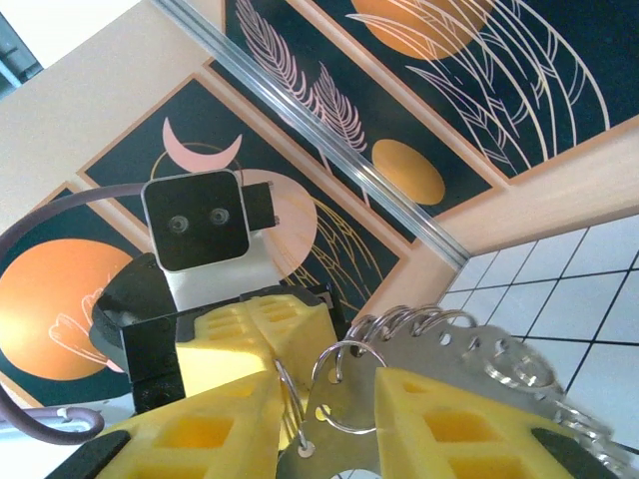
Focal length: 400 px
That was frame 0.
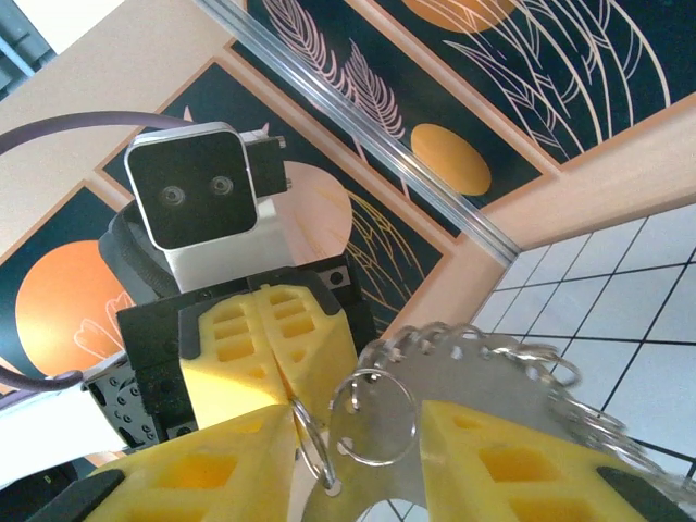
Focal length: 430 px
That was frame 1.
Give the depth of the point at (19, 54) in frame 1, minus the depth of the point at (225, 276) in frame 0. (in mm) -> 2308 millimeters.
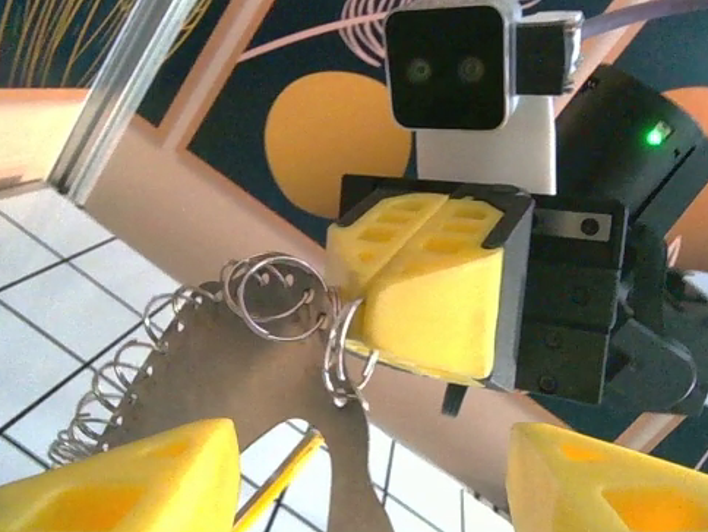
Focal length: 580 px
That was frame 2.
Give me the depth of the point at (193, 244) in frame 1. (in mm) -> 171 millimeters.
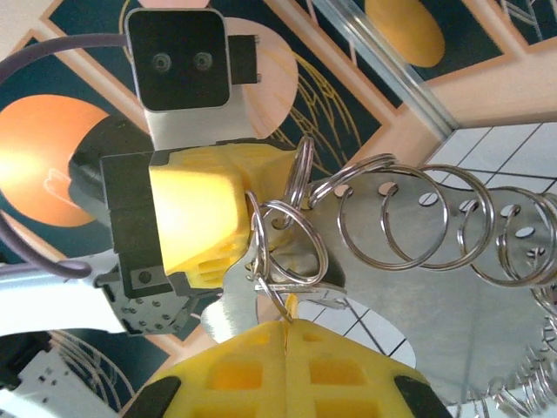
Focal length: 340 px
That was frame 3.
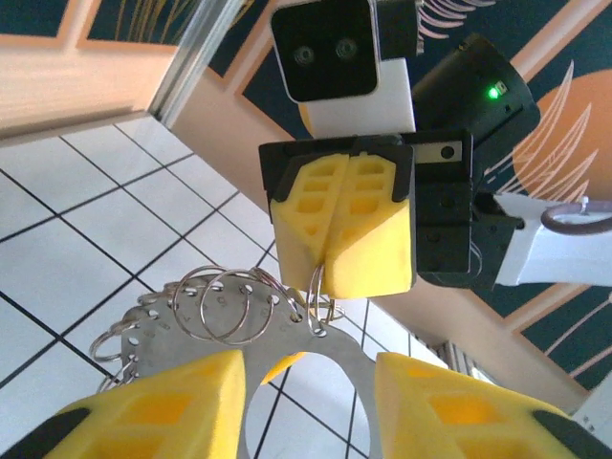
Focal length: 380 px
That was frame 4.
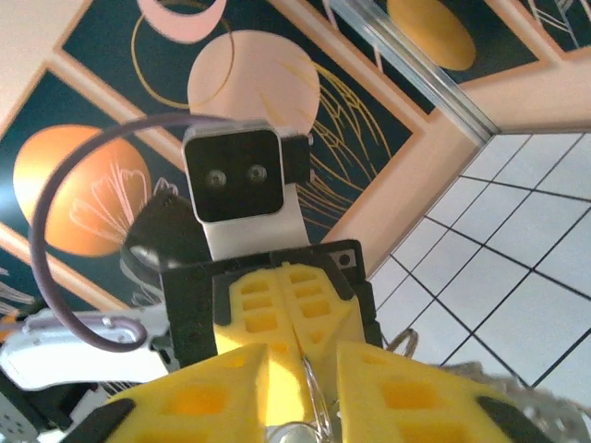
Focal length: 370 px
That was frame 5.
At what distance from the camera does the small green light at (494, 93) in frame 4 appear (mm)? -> 218 millimeters.
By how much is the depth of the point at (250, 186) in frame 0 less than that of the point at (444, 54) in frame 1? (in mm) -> 413 millimeters.
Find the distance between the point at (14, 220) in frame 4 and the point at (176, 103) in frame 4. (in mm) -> 410 millimeters.
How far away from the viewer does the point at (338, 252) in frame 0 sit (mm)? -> 860 millimeters.
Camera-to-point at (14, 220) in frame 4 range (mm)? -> 355 millimeters.
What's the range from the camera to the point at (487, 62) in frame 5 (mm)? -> 556 millimeters.
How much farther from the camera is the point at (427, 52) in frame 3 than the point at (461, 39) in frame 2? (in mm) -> 432 millimeters.
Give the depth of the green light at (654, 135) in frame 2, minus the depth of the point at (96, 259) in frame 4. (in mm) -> -141 millimeters.
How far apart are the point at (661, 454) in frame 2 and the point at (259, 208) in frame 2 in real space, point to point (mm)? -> 600 millimeters.
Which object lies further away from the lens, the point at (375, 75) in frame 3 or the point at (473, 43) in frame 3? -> The point at (375, 75) in frame 3.
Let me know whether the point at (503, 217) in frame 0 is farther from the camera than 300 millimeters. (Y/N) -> Y.
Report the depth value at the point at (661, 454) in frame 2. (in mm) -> 740 millimeters.
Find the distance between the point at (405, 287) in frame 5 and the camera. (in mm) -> 607 millimeters.
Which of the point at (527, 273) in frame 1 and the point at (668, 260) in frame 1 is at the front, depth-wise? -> The point at (668, 260) in frame 1.
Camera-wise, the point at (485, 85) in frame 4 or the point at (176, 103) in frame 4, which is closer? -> The point at (485, 85) in frame 4.
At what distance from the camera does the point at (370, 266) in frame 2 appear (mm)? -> 141 millimeters.
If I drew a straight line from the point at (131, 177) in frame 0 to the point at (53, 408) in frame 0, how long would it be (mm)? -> 579 millimeters.
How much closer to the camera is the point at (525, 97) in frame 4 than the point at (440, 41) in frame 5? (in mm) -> 379 millimeters.
